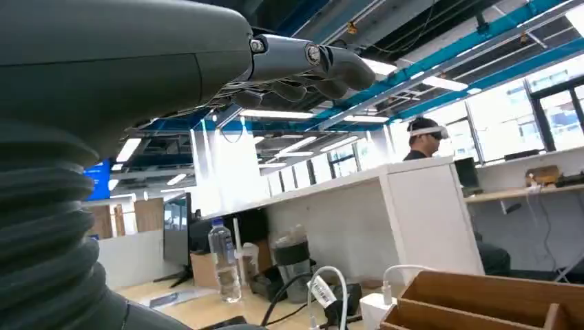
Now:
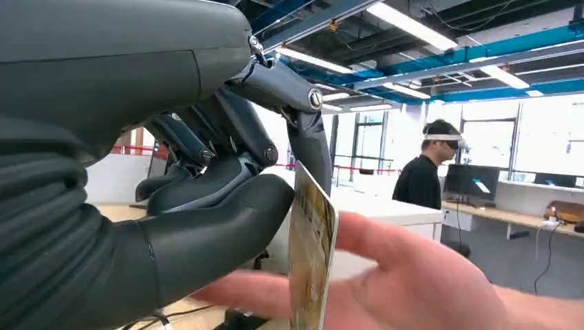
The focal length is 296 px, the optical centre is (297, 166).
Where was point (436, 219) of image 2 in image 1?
[449, 162]
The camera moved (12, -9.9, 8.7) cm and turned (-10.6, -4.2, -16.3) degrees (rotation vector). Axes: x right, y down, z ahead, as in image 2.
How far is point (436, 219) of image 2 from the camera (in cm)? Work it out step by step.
Same point in image 1: (449, 162)
Lens distortion: small
With the camera's turn undone = (449, 162) rotated by (10.6, 4.2, 16.3) degrees = (481, 154)
Parallax in y = 154 - 219 = -65 px
Pixels from centre = 154 - 166 = -12 px
Depth = (focal length * move down - pixels from centre * move ahead) / parallax = (296 * (-9.9) - (-12) * 8.7) / (-65) = (-2930.4 - (-104.4)) / (-65) = -2826 / (-65) = 43.5 cm
